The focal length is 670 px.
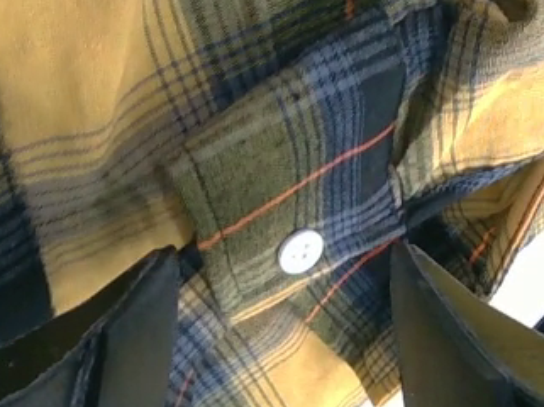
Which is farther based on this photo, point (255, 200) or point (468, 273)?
point (468, 273)

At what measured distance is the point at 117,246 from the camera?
5.91 inches

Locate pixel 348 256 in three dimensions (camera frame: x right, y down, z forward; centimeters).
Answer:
(2.1, 1.4, 17.9)

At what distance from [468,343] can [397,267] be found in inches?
1.94

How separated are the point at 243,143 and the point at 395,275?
4.2cm

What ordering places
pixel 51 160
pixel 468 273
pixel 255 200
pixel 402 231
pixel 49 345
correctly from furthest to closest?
pixel 468 273 > pixel 402 231 > pixel 255 200 > pixel 51 160 > pixel 49 345

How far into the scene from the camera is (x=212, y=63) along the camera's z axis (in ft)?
0.460

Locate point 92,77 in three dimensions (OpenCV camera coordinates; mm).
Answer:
(-33, -23, 121)

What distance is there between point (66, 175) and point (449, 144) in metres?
0.090

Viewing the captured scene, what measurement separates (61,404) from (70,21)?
0.065 m

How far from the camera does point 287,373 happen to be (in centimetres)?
21.8

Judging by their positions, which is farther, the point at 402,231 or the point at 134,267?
the point at 402,231

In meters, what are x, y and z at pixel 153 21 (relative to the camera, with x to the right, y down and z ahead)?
(-0.023, -0.035, 0.128)

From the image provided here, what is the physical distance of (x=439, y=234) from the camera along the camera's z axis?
0.214 meters

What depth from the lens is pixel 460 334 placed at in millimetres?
93

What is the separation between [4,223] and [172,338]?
0.040 metres

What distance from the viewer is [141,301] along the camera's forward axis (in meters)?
0.111

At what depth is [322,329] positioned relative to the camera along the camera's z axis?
22.0 centimetres

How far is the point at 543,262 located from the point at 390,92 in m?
0.219

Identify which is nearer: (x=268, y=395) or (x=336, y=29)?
(x=336, y=29)

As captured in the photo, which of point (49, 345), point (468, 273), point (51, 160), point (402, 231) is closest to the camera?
point (49, 345)

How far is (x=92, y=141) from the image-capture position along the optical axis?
0.421 ft

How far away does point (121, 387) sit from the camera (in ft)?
0.319
